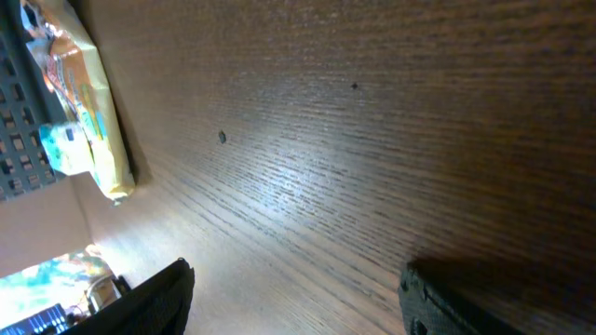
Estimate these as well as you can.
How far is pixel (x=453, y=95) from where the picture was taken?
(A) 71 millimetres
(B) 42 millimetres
A
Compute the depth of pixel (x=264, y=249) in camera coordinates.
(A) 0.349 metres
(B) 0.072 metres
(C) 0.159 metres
C
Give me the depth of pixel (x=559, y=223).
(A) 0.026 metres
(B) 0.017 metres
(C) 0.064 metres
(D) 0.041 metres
C
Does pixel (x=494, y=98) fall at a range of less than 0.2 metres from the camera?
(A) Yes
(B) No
A
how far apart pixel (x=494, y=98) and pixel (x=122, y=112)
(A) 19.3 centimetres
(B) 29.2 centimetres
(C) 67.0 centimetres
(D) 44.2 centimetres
B
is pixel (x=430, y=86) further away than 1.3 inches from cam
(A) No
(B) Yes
B
